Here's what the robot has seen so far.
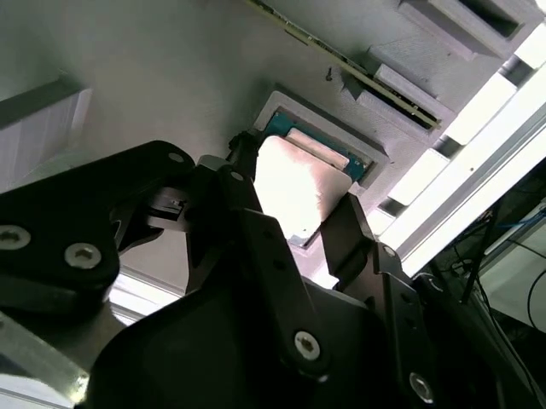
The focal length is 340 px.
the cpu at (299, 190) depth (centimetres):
14.9
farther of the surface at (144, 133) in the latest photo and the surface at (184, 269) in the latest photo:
surface at (184, 269) in the latest photo
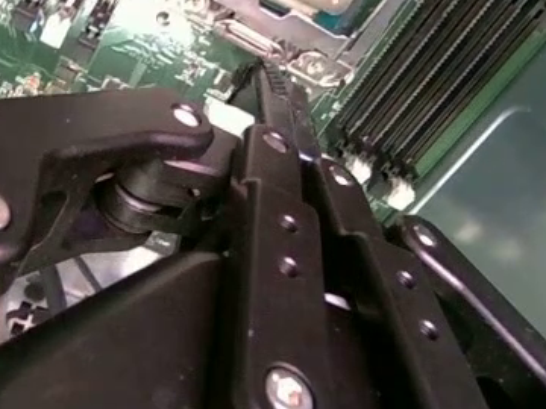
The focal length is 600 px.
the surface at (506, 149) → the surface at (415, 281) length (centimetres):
13.0
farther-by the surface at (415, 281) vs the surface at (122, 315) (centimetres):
2.8
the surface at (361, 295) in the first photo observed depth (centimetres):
10.8
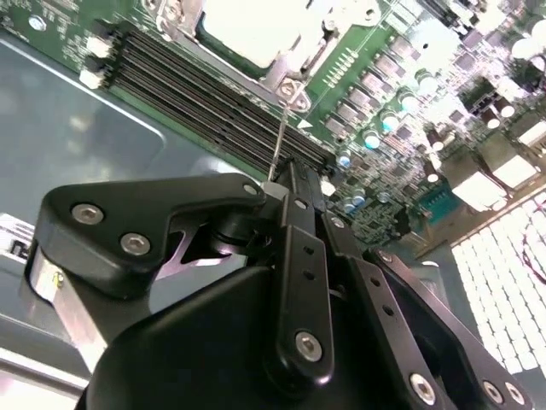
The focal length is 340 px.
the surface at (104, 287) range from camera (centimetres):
7.1
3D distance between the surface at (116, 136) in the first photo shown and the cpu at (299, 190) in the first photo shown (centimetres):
8.8
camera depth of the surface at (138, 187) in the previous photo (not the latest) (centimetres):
11.1
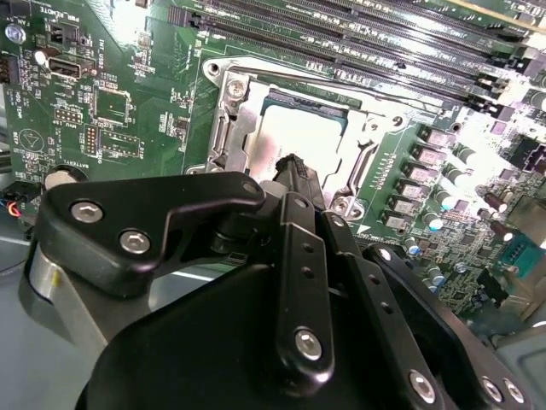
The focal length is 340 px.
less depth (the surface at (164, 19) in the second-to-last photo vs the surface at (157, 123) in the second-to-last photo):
surface at (164, 19) in the second-to-last photo
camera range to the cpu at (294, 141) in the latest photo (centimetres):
16.8
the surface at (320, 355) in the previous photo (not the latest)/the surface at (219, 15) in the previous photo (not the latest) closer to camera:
surface at (320, 355) in the previous photo (not the latest)
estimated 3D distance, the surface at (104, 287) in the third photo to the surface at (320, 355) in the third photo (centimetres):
4.6
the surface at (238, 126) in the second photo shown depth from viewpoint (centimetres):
13.5
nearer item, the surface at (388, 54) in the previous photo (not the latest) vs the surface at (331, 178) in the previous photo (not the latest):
surface at (388, 54) in the previous photo (not the latest)
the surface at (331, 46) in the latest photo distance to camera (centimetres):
15.3
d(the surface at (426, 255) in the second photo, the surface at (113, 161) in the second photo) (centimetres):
6.3
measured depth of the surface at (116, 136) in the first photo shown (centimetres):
15.6
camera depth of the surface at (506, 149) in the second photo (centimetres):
21.4
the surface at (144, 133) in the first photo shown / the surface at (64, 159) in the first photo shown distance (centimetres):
4.5
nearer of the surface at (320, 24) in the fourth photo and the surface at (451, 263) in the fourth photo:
surface at (320, 24) in the fourth photo
